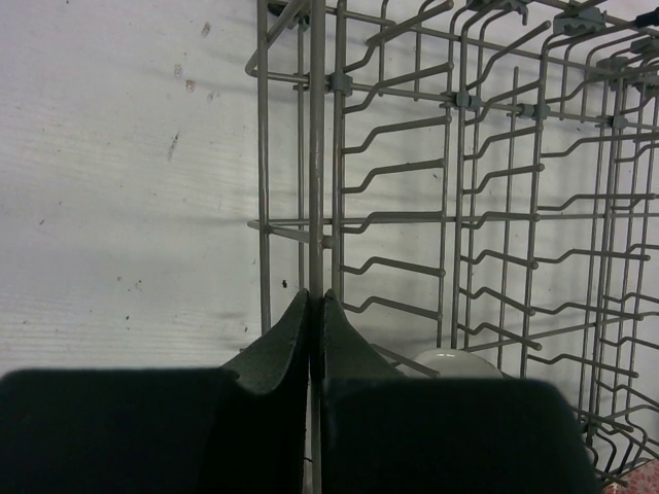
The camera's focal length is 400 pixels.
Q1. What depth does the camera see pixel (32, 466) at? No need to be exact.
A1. About 1 in.

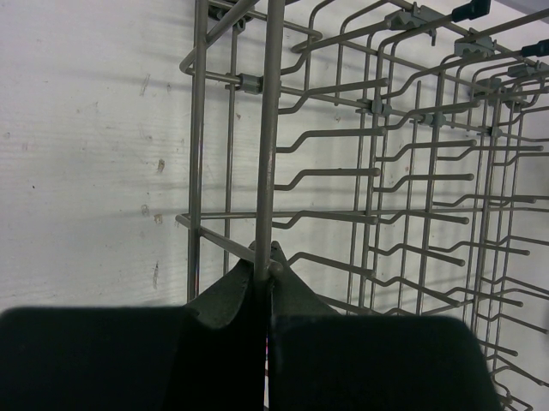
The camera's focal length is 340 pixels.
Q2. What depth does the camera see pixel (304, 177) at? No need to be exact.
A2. About 11 in.

